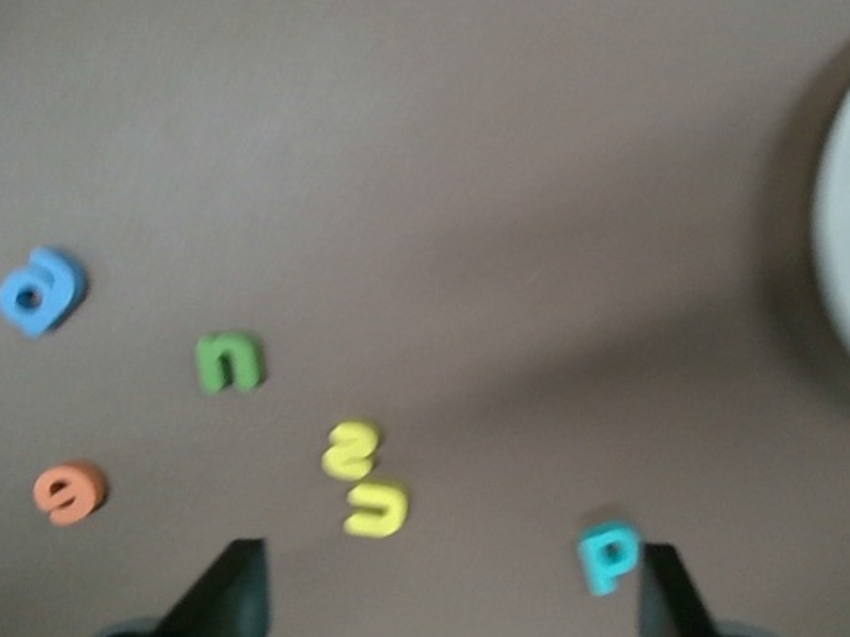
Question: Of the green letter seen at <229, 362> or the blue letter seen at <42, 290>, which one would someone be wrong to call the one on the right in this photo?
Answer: the blue letter

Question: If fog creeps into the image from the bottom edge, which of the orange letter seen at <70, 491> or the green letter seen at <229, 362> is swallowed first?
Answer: the orange letter

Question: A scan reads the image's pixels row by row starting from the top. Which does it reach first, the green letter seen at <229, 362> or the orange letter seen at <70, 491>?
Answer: the green letter

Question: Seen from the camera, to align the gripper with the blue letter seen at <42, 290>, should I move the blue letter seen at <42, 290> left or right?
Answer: right

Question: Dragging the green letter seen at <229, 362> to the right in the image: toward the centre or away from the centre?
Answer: toward the centre

